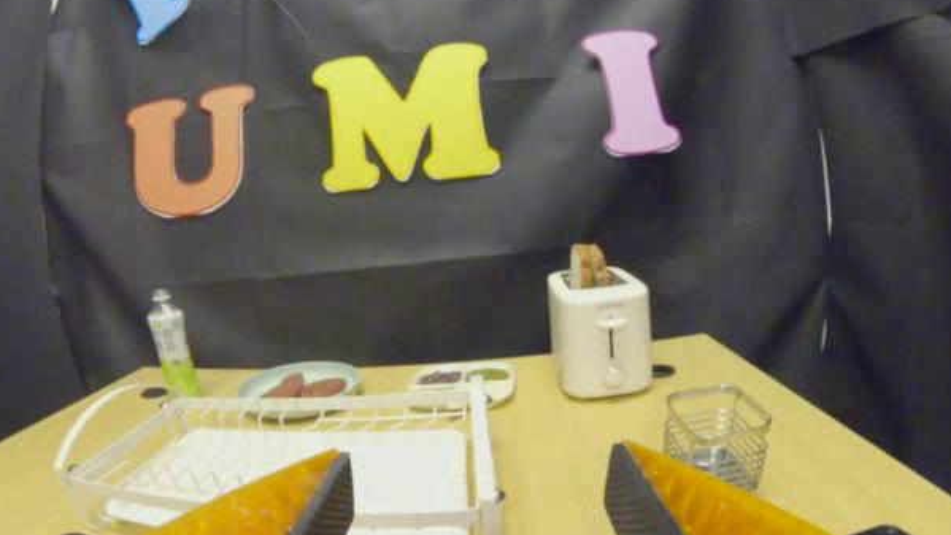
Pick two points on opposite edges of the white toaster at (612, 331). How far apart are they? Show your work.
Actual size ~ 12.6 cm
Edges: (552, 336), (650, 329)
Size in pixels = sqrt((650 - 552)**2 + (336 - 329)**2) = 98 px
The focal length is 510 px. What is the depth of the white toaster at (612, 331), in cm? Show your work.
Depth = focal length * actual size / size in pixels = 510 * 12.6 / 98 = 65.6 cm
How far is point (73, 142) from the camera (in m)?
0.86
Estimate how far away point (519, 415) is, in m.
0.62
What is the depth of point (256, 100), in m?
0.90
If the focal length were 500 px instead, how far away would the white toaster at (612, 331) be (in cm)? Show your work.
Depth = focal length * actual size / size in pixels = 500 * 12.6 / 98 = 64.3 cm
